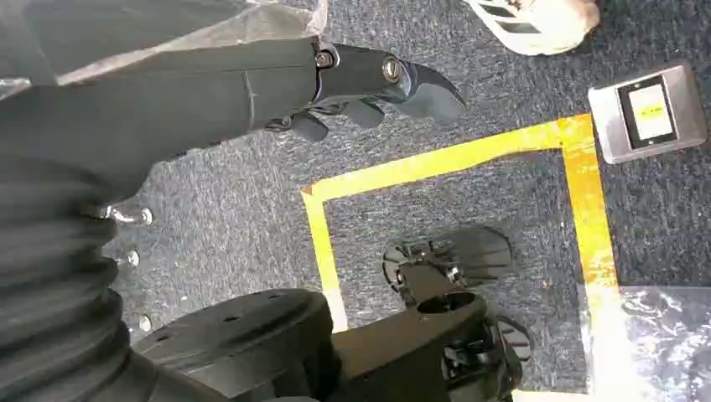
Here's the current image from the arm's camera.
Input: Would you say the spot at pixel 545,271 sits under 120 centimetres away from the camera?
Output: Yes
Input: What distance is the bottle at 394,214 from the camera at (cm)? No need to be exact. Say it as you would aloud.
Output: Not in view
Input: dist the spot at pixel 510,237 to the dark grey carpet at 469,75 (cm)? No need to be exact. Say it as you would aloud.
Output: Twenty-eight centimetres
